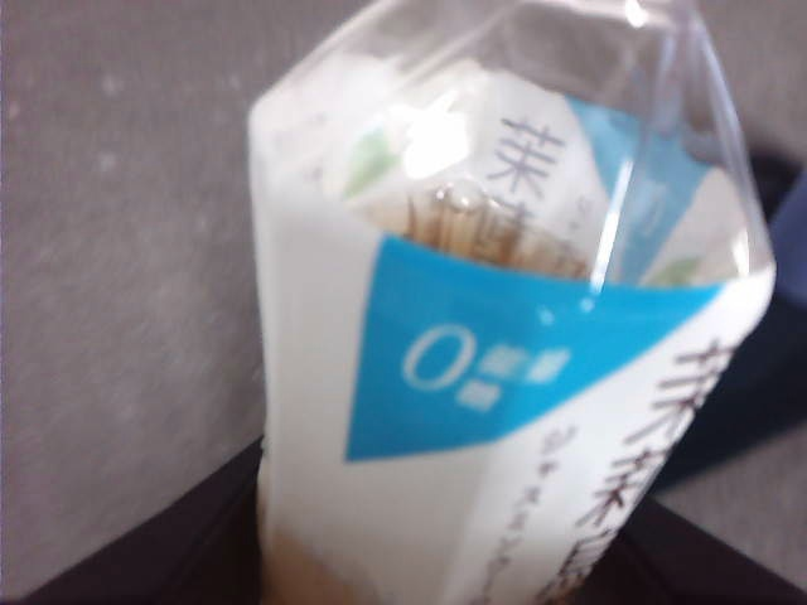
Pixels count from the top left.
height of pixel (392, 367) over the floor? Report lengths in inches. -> Its height is 9.0 inches.
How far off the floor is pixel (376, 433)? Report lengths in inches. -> Its height is 8.8 inches.
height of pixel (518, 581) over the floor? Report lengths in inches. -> It's 8.3 inches up.
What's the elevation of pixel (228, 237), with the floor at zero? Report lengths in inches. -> It's 0.0 inches up.
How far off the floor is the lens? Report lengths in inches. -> The camera is at 11.2 inches.
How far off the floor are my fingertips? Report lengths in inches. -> The tips are 6.4 inches up.
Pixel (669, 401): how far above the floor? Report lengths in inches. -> It's 8.8 inches up.
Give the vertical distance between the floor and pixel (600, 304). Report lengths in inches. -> It's 9.4 inches up.
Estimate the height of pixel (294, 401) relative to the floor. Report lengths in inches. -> Its height is 8.6 inches.
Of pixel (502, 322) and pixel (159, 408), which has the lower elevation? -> Pixel (159, 408) is lower.
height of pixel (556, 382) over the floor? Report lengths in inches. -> It's 9.1 inches up.
